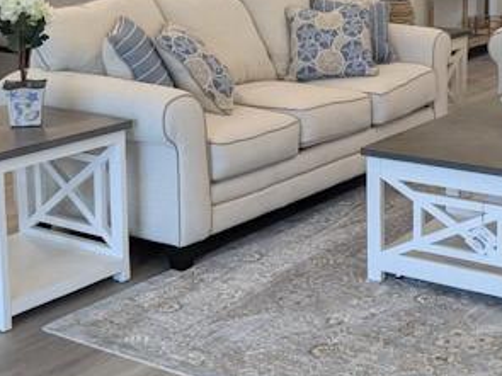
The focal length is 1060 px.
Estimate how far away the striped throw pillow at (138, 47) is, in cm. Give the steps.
Opposite edges: (123, 15), (123, 78)
Actual span ~ 23.5 cm
Span in pixels = 78 - 15 = 63 px
Depth = focal length * actual span / span in pixels = 1060 * 23.5 / 63 = 395.4 cm
